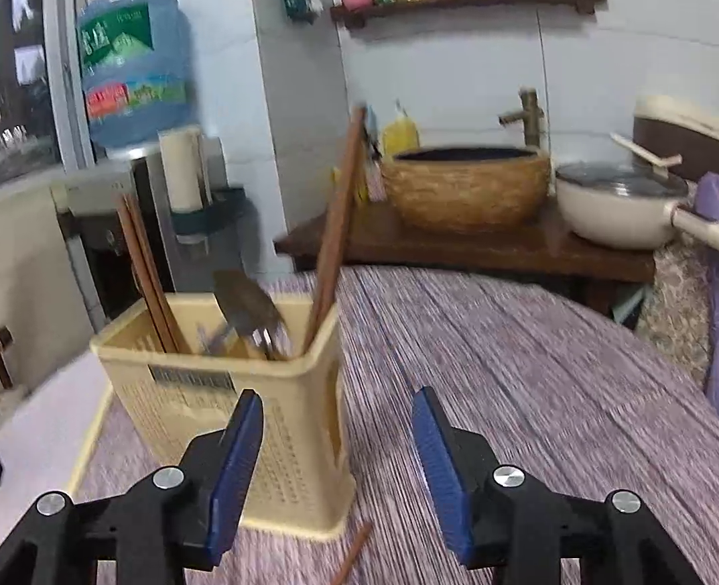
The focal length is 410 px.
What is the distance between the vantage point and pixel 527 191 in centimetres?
73.7

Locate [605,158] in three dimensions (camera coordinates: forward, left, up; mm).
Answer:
(924, -664, 355)

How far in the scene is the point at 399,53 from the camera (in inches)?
40.63

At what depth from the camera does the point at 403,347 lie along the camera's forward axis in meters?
0.458

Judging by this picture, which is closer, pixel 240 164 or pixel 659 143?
pixel 659 143

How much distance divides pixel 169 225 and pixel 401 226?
1.646ft

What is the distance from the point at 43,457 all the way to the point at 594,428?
1.739ft

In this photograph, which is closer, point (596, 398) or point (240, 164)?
point (596, 398)

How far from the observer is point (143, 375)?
0.201m

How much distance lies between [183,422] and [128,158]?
0.729 m

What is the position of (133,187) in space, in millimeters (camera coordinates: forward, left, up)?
(716, 449, 211)

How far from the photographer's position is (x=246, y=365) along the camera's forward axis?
18.3 cm

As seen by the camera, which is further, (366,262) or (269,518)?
(366,262)

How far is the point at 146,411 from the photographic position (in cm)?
21.8

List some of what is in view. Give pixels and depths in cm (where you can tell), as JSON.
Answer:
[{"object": "pan", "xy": [624, 202], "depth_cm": 56.8}, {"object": "cream slotted utensil basket", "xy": [229, 396]}, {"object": "metal spoon", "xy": [242, 302], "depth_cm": 23.7}, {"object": "woven basin", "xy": [464, 188], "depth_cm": 72.1}]

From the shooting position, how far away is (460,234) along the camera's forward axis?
30.95 inches

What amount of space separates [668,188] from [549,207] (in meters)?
0.359

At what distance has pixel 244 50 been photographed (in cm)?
79.3
